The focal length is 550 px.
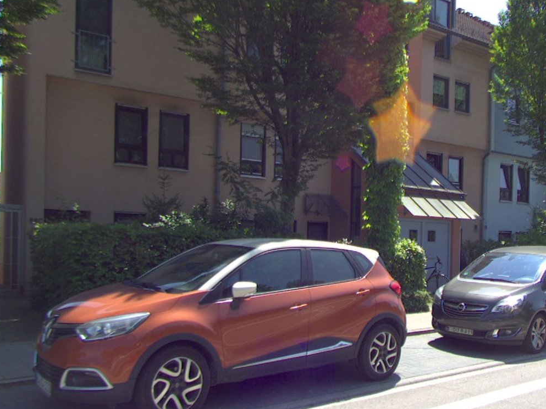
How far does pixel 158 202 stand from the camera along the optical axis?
12373 millimetres

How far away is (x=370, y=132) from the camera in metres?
11.7

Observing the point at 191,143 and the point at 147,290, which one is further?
the point at 191,143

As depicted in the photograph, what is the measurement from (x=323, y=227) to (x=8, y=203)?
8.83 metres

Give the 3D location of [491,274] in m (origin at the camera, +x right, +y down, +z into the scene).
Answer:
(3.72, 1.13, 8.97)

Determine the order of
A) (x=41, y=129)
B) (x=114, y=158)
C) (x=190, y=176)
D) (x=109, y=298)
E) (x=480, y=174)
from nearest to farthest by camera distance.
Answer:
(x=109, y=298)
(x=41, y=129)
(x=114, y=158)
(x=190, y=176)
(x=480, y=174)

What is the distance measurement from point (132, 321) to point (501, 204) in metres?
19.9

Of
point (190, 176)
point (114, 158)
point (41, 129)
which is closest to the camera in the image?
point (41, 129)

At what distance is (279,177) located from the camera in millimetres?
11556

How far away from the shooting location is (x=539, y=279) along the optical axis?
8.10 m

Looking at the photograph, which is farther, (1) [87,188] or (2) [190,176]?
(2) [190,176]

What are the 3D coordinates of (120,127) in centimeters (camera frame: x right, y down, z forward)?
(-396, -193, 1489)

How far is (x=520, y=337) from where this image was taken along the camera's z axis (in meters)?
7.66

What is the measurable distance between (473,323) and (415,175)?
29.3ft

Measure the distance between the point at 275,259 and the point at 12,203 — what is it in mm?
10055

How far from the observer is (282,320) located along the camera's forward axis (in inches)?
210

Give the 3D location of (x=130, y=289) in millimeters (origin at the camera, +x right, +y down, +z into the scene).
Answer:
(-1344, 776, 5263)

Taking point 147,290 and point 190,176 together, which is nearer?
point 147,290

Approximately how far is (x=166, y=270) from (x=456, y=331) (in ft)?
15.5

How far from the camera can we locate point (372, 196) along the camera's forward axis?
11.9m

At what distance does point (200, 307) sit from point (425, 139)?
1626cm

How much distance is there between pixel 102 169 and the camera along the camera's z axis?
1428cm

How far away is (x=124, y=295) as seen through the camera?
5043 millimetres
